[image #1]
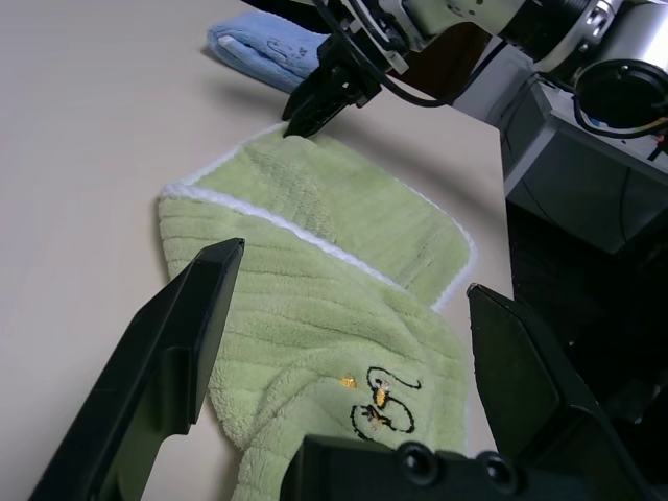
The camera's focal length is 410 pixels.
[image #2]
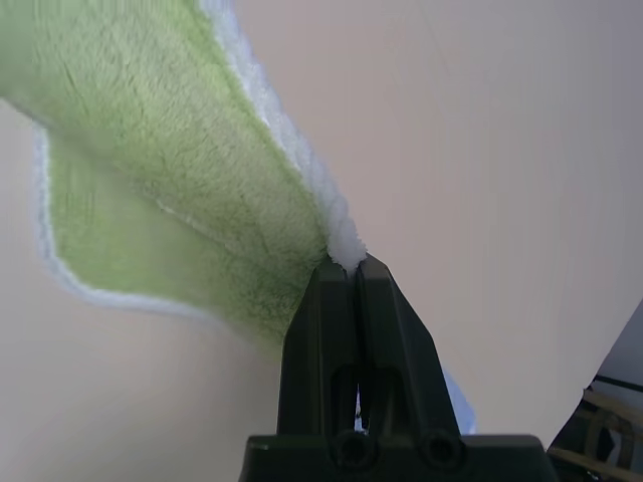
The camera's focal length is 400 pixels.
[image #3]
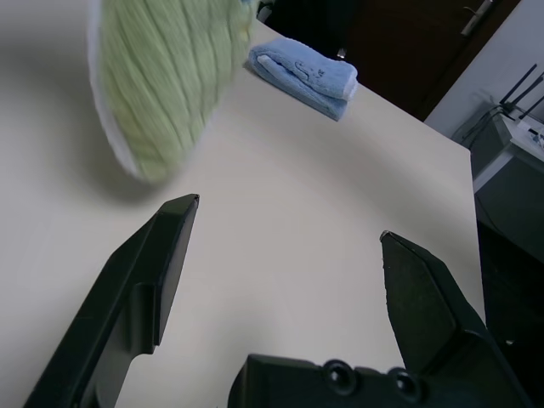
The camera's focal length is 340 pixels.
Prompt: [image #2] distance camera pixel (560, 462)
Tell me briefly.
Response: Looks like 46.4 inches.

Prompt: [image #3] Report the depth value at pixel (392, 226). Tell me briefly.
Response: 14.5 inches from the camera.

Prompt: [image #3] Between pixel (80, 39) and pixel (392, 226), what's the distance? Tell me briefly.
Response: About 16.7 inches, straight-line.

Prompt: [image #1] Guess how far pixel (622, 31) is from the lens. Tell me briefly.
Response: Pixel (622, 31) sits about 11.9 inches away.

